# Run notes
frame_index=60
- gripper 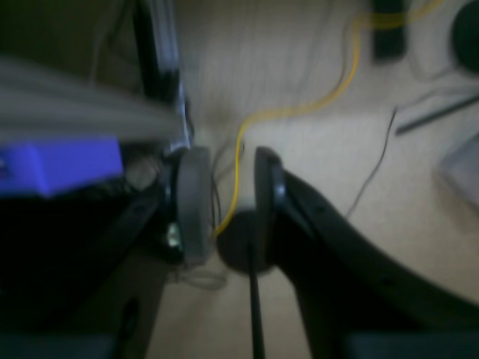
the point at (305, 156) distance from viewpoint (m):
0.761
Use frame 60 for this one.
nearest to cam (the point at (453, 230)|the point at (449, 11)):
point at (449, 11)
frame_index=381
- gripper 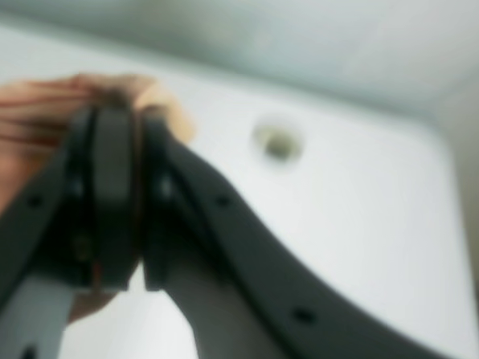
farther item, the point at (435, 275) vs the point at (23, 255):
point at (435, 275)
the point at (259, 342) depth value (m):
0.063
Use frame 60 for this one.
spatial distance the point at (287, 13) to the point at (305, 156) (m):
0.360
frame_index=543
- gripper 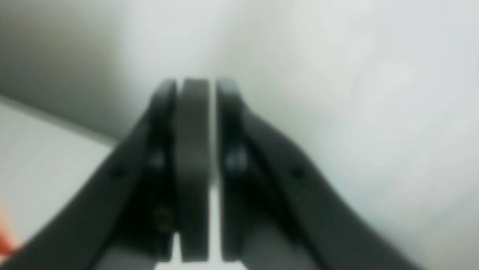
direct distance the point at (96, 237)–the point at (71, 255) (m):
0.005
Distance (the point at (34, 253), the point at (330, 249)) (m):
0.045
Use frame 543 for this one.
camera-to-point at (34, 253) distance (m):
0.063
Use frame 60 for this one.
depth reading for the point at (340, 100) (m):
0.731
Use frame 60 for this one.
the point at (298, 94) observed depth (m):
0.731
